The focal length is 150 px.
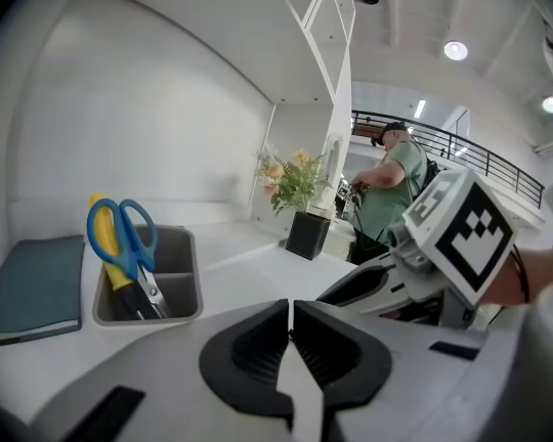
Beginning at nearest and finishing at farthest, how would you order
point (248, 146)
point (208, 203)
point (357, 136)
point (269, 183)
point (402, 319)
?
1. point (402, 319)
2. point (269, 183)
3. point (208, 203)
4. point (248, 146)
5. point (357, 136)

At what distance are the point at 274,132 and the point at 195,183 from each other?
13.98 inches

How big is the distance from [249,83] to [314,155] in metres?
0.336

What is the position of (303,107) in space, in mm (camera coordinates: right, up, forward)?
(92, 416, 489)

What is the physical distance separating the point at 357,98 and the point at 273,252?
5.538 meters

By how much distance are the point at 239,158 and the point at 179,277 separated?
1.552 ft

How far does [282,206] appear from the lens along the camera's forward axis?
0.433m

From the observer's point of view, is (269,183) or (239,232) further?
(239,232)

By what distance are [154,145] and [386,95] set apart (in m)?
5.770

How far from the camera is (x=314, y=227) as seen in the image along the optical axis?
40.8cm

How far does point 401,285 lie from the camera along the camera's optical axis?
9.3 cm

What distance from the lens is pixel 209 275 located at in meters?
0.249

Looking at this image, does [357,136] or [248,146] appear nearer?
[248,146]

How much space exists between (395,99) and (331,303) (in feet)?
19.082

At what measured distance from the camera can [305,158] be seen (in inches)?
12.01

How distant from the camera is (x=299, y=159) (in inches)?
12.06

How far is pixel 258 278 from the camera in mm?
282

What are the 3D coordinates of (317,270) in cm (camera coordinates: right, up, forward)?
(10.4, -12.7, 37.1)

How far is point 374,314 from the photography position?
92 mm

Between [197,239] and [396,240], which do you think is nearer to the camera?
[396,240]

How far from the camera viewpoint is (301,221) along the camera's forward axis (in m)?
0.427

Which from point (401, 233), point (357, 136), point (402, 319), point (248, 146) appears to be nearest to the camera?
point (402, 319)

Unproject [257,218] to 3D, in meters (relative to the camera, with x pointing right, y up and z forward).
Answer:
(-0.077, 0.010, 0.624)
